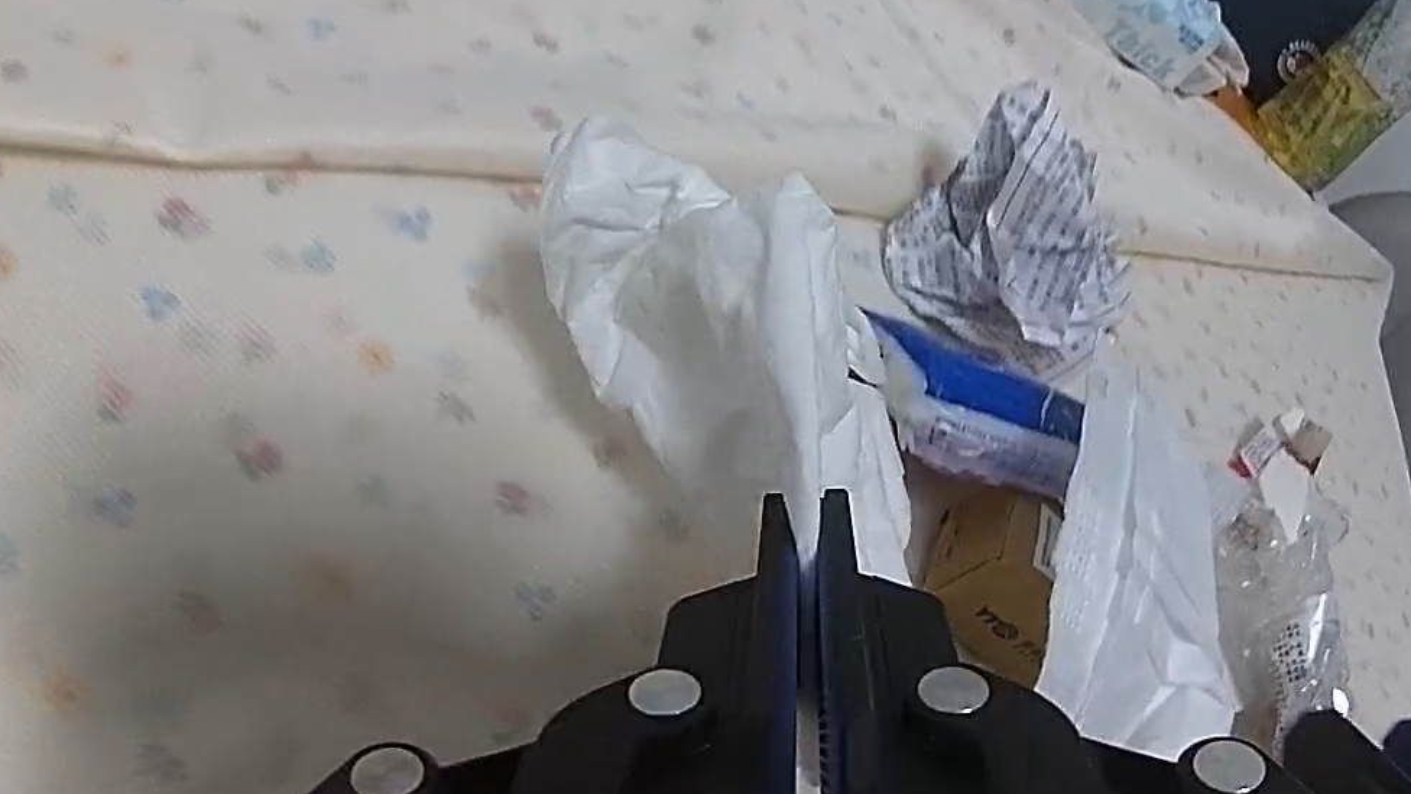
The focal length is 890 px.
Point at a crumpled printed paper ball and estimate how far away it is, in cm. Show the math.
Pixel: (1015, 235)
Edges: (947, 174), (1118, 320)
Apparent size = √((1118 - 947)² + (320 - 174)²) = 225 px
Actual size ≈ 6.4 cm
Distance from the camera = focal length × actual size / apparent size = 890 × 6.4 / 225 = 25.3 cm
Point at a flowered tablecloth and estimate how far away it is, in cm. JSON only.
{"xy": [73, 266], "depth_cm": 12.4}
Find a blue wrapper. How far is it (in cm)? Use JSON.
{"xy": [976, 404], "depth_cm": 17.6}
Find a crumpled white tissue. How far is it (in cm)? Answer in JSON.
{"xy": [710, 310], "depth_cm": 13.4}
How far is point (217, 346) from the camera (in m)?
0.14
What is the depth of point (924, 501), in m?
0.21
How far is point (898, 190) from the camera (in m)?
0.26
